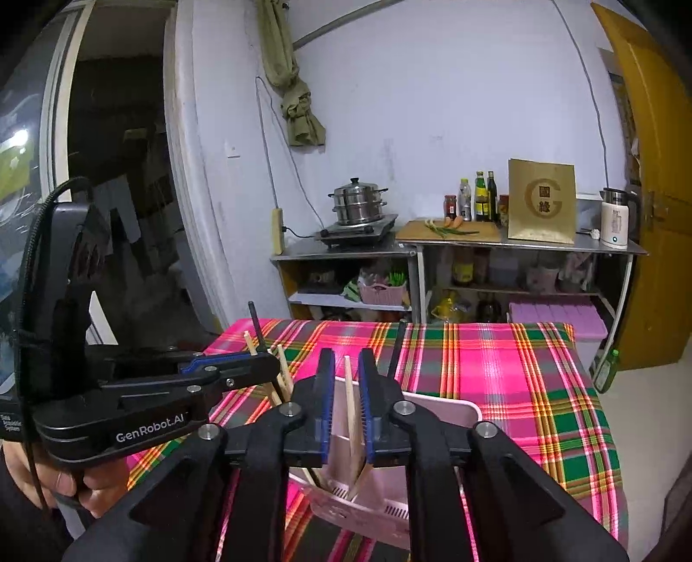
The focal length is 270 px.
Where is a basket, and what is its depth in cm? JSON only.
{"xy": [378, 293], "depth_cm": 120.2}
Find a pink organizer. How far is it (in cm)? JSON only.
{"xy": [378, 514], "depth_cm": 13.4}
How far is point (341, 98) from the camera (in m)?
1.279
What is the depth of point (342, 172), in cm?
149.1
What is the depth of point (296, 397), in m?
0.088
